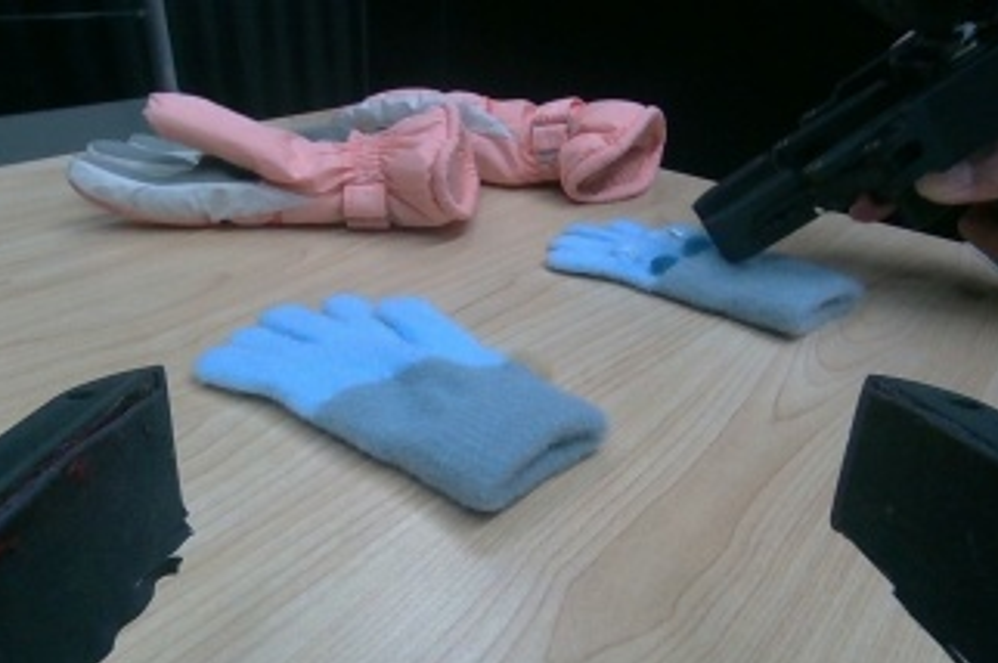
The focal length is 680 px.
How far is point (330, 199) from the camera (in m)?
0.341
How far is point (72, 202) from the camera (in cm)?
38.5
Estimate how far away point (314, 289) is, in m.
0.298
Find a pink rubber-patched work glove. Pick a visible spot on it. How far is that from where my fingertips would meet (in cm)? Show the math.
Where the fingertips would meet: pixel (500, 417), depth ≈ 11.4 cm
Pink rubber-patched work glove: pixel (578, 144), depth ≈ 38.8 cm
Forward = object depth - fingertip depth = 38.8 - 11.4 = 27.4 cm
Right of the fingertips ≈ 6.8 cm
Down from the fingertips ≈ -13.9 cm
Distance = √(forward² + right² + down²) = √(27.4² + 6.8² + (-13.9)²) = 31.5 cm
